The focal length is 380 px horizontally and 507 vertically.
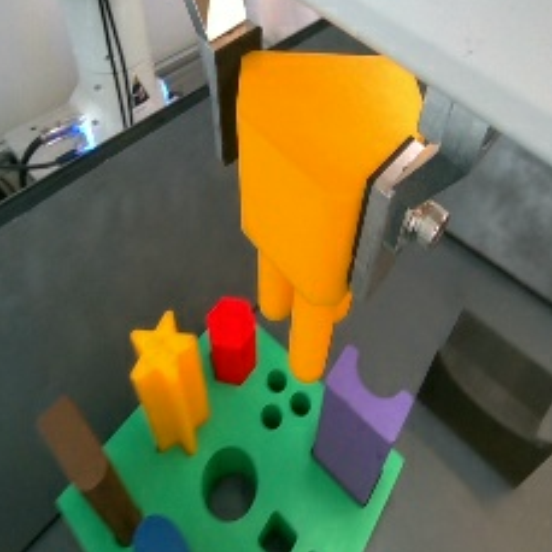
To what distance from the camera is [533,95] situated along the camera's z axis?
0.204ft

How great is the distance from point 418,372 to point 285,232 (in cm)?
38.9

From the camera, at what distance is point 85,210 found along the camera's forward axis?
0.392 meters

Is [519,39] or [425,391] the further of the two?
[425,391]

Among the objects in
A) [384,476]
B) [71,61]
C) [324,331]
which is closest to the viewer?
[324,331]

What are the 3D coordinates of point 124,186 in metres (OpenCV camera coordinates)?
(-0.168, -0.074, 0.416)

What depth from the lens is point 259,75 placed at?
0.445 feet

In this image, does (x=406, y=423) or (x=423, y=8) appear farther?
(x=406, y=423)

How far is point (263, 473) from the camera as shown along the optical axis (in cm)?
35.3

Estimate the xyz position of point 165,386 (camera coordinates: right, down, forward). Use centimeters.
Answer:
(-8.9, 6.7, 30.0)

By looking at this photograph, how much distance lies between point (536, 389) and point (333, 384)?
0.300 m

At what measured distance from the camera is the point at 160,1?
3.017 feet

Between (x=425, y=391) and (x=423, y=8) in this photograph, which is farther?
(x=425, y=391)

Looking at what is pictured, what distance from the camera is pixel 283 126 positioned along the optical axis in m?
0.125

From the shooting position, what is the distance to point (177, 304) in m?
0.449

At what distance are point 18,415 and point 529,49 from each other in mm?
432

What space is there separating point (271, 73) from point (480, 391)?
431 mm

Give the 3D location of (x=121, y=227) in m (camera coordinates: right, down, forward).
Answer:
(-0.170, -0.040, 0.413)

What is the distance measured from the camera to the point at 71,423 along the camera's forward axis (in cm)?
26.7

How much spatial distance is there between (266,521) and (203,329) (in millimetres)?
195

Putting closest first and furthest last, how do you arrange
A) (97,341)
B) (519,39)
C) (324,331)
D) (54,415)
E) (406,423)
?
(519,39)
(324,331)
(54,415)
(97,341)
(406,423)

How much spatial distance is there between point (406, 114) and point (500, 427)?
0.349 metres

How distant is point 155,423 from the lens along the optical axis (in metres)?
0.330
